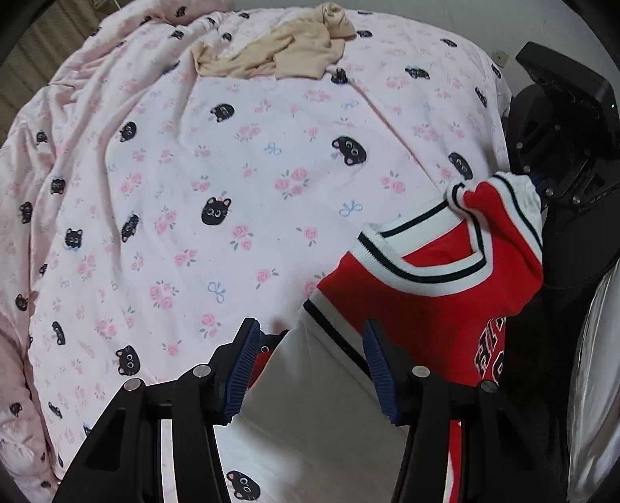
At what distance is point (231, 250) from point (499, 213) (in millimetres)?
206

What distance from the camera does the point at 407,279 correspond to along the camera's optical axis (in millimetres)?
146

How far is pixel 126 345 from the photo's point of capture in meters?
0.168

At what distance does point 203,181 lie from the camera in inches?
8.47

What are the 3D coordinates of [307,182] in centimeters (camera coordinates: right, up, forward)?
(-0.2, 5.7, 19.9)

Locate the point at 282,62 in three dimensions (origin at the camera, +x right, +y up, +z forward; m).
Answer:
(-0.035, 0.249, 0.251)

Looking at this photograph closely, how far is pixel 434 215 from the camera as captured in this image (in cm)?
17.5

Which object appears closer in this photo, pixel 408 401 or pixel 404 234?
pixel 408 401

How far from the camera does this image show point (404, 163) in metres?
0.198

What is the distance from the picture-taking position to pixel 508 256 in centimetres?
14.0

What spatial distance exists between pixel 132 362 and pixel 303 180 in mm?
227

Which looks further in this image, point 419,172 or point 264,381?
point 419,172

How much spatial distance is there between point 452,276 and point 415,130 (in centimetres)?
15.0

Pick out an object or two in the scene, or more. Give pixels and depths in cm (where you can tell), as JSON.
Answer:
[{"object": "crumpled beige garment", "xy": [284, 49]}, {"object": "pink duvet", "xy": [228, 172], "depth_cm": 21.5}]

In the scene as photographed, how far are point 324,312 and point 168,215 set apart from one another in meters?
0.174

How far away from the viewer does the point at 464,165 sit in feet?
0.659

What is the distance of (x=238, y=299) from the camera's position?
0.571 feet

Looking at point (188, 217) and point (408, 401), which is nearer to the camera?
point (408, 401)
